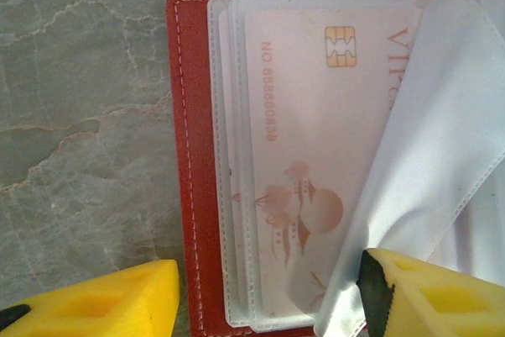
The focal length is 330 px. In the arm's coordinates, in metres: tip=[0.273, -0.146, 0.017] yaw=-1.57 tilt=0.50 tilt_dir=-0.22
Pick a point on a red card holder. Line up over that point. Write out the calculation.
Red card holder: at (187, 4)
Where the gripper would land: (268, 266)
Offset right in the image ≈ -0.022 m
Offset up in the image ≈ 0.075 m
Image right, in the arm's axes = (cos(yaw), sin(yaw)) = (cos(-1.57), sin(-1.57)) = (0.001, -1.000)
Image up, in the arm's axes = (-sin(yaw), cos(yaw)) = (1.000, 0.001)
Move = offset right * image right + offset up * image up = -0.022 * (0.001, -1.000) + 0.075 * (1.000, 0.001) = (0.075, 0.022) m
Target = tip + move = (0.273, -0.146) + (0.075, 0.022) = (0.348, -0.124) m
Distance to move = sqrt(0.075^2 + 0.022^2) = 0.078 m
Already lined up (within 0.02 m)? 0.078 >= 0.02, so no
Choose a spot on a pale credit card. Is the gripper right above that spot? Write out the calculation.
Pale credit card: at (327, 68)
Where the gripper would land: (268, 266)
Offset right in the image ≈ 0.017 m
Offset up in the image ≈ 0.055 m
Image right, in the arm's axes = (cos(yaw), sin(yaw)) = (cos(-1.57), sin(-1.57)) = (0.001, -1.000)
Image up, in the arm's axes = (-sin(yaw), cos(yaw)) = (1.000, 0.001)
Move = offset right * image right + offset up * image up = 0.017 * (0.001, -1.000) + 0.055 * (1.000, 0.001) = (0.055, -0.017) m
Target = tip + move = (0.273, -0.146) + (0.055, -0.017) = (0.328, -0.163) m
Distance to move = sqrt(0.055^2 + (-0.017)^2) = 0.058 m
Lined up (within 0.02 m)? 0.058 >= 0.02, so no
